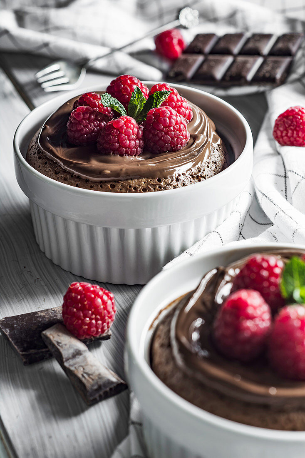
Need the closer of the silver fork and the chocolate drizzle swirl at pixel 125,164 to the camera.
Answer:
chocolate drizzle swirl
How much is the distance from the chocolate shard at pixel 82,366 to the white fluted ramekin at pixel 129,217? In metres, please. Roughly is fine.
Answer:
0.06
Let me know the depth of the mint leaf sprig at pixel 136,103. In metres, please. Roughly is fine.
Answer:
0.30
